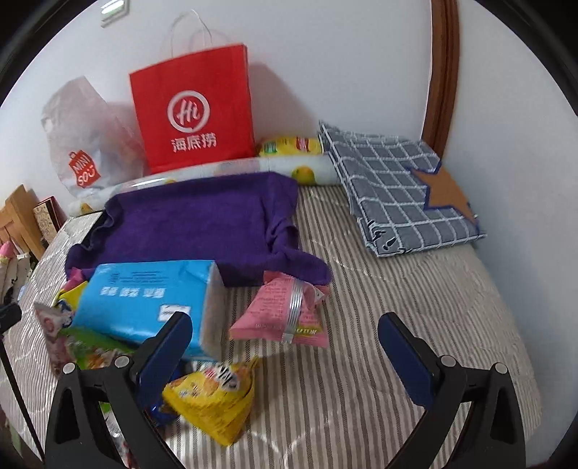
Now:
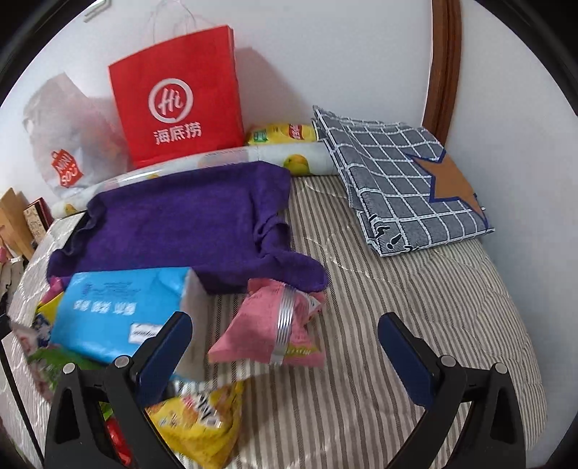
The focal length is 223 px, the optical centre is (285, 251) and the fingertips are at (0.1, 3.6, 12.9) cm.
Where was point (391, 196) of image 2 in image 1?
[388, 204]
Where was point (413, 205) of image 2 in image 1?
[408, 212]
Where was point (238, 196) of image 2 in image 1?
[251, 202]
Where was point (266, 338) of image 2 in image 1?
[279, 318]
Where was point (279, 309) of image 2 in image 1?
[291, 294]
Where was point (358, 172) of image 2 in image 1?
[358, 183]
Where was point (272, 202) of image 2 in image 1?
[282, 208]
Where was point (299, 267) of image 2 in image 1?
[306, 264]
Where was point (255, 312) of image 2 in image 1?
[270, 297]
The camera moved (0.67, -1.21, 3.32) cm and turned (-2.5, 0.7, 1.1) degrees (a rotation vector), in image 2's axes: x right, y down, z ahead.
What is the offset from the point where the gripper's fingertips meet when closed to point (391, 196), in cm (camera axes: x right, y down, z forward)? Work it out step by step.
Match in image 1: (388, 204)
Lens distortion: too large to triangulate
Depth by eye: about 26.6 cm
Right of the camera: about 14.0 cm
Down from the camera: about -7.3 cm
From the fingertips = (right, down, depth) - fingertips = (14.0, -7.3, 26.6) - (0.1, 3.6, 12.9) = (13.9, -10.9, 13.7) cm
If I closed now, would that point be between the fingertips? no
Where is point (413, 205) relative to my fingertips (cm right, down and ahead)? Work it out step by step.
Match in image 1: (408, 212)
Lens distortion: too large to triangulate
Depth by eye: about 26.0 cm
Right of the camera: about 17.1 cm
Down from the camera: about -6.2 cm
From the fingertips = (right, down, depth) - fingertips = (17.1, -6.2, 26.0) - (0.1, 3.6, 12.9) = (17.0, -9.8, 13.1) cm
If I closed now, would that point be between the fingertips? no
